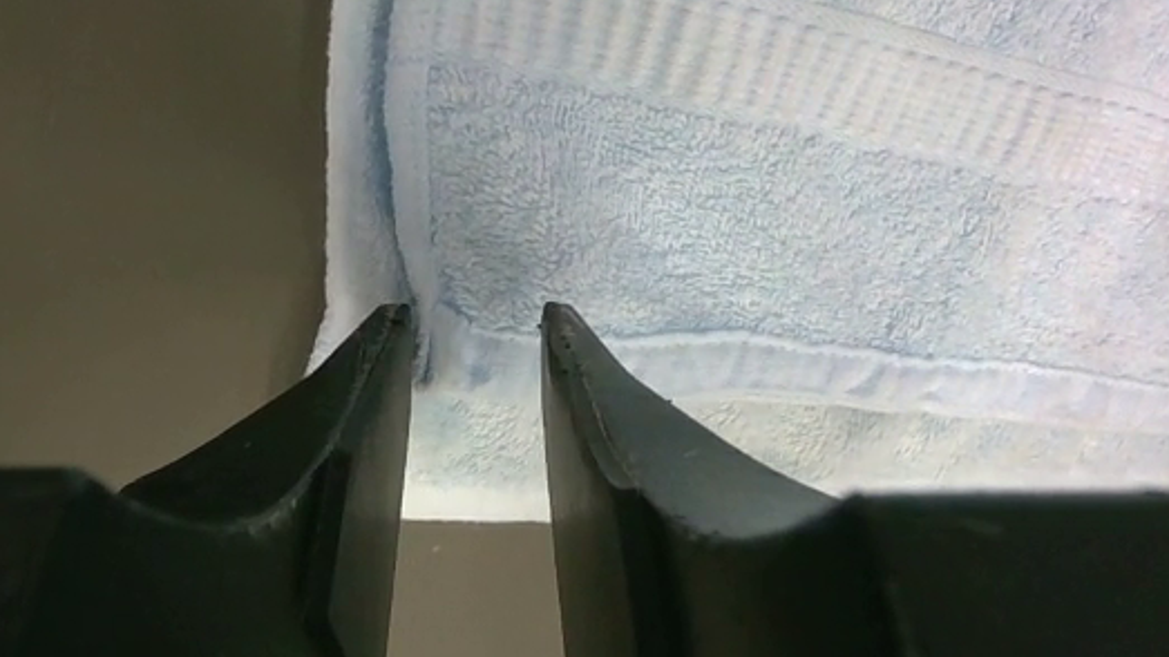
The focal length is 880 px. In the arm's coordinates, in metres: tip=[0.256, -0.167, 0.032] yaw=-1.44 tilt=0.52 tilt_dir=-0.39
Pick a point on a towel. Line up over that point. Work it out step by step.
Towel: pixel (752, 5)
Going straight down, the gripper lands at: (446, 275)
Error right in the picture ≈ 0.056 m
Error up in the picture ≈ 0.048 m
Picture right, in the arm's axes = (cos(yaw), sin(yaw)) = (cos(-1.44), sin(-1.44)) = (0.130, -0.991)
Picture up, in the arm's axes = (-sin(yaw), cos(yaw)) = (0.991, 0.130)
Move = error right × picture right + error up × picture up = 0.056 × (0.130, -0.991) + 0.048 × (0.991, 0.130) = (0.055, -0.049) m
Goal = tip + move = (0.256, -0.167) + (0.055, -0.049) = (0.311, -0.216) m
Length of the move = √(0.055² + (-0.049)²) = 0.074 m
Lined up to begin with (within 0.02 m)? 0.074 ≥ 0.02, so no
